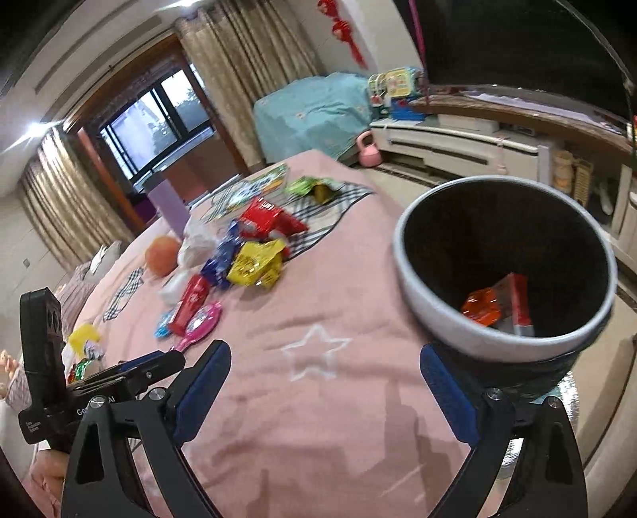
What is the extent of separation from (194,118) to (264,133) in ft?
6.400

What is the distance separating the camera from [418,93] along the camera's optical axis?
3.400 feet

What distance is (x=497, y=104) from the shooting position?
0.603 metres

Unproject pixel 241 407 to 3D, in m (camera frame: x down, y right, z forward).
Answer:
(0.110, -0.068, 0.172)

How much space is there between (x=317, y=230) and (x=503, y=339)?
0.255 metres

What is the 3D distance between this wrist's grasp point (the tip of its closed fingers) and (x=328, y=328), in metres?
0.069

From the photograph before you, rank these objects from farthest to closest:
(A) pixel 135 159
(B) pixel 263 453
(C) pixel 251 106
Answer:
1. (A) pixel 135 159
2. (C) pixel 251 106
3. (B) pixel 263 453

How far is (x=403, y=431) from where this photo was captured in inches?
4.67

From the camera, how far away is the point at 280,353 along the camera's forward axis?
0.654 ft

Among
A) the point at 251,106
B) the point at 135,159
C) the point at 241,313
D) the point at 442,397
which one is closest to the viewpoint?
the point at 442,397

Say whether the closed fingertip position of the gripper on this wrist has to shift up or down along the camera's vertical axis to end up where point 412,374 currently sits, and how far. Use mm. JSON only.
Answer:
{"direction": "down", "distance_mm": 27}

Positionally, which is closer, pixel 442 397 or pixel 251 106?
pixel 442 397

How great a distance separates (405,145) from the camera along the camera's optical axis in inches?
48.94

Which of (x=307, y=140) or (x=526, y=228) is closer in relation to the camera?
(x=526, y=228)

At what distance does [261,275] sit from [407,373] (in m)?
0.178

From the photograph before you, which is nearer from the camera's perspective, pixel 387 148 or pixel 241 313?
pixel 241 313

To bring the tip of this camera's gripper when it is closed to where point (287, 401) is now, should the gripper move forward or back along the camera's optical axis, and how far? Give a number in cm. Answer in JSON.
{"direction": "forward", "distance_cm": 3.4}

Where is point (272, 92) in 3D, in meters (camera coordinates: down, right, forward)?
(-1.770, -0.505, 1.874)

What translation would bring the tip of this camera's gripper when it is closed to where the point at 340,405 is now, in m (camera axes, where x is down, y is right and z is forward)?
(0.051, 0.010, 0.018)

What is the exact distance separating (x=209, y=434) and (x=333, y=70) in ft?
8.577

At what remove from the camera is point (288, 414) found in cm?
15.5

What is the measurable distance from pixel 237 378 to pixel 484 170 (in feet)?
3.767

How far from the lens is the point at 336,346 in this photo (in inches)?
7.16

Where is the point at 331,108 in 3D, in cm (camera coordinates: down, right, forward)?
(-111.7, 5.1, 139.4)

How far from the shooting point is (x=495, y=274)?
257 mm

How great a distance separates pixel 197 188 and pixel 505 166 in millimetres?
3805

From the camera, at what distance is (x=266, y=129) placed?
184.0 centimetres
